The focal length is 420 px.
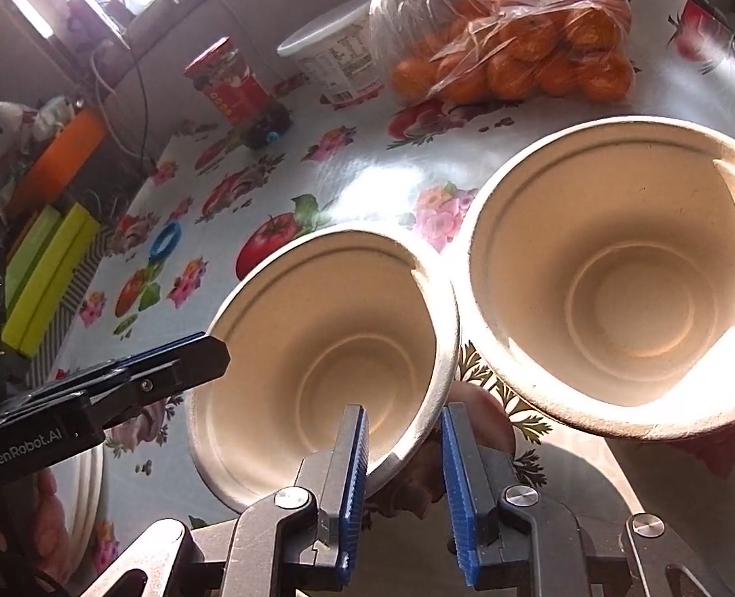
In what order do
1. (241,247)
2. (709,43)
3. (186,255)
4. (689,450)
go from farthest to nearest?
(186,255) > (241,247) > (709,43) > (689,450)

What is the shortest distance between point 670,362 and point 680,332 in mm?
13

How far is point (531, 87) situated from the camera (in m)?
0.251

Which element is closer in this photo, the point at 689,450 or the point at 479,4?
the point at 689,450

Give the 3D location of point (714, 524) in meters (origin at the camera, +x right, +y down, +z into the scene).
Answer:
(0.116, 0.077, 0.089)

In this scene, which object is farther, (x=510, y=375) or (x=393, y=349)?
(x=393, y=349)

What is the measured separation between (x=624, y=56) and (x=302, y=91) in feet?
1.432

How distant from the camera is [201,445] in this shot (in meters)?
0.165

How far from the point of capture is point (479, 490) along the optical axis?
7.9cm

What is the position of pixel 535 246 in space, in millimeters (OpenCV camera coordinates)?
(68, -22, 159)

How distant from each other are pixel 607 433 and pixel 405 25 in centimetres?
31.7

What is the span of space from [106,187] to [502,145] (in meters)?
0.755

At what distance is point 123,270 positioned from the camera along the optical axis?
509mm

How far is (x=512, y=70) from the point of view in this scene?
0.246 meters

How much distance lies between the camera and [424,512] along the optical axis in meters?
0.151

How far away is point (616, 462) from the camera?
12.3 centimetres

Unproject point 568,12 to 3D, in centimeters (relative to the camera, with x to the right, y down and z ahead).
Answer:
(12.6, -18.9, 20.2)

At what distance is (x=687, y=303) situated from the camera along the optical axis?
13.1 centimetres

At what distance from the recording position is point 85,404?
11.4 centimetres

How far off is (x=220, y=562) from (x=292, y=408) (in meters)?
0.138

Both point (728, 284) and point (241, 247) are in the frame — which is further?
point (241, 247)

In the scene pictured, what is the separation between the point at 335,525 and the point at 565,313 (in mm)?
127

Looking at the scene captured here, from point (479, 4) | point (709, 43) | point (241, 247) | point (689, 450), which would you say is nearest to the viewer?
point (689, 450)
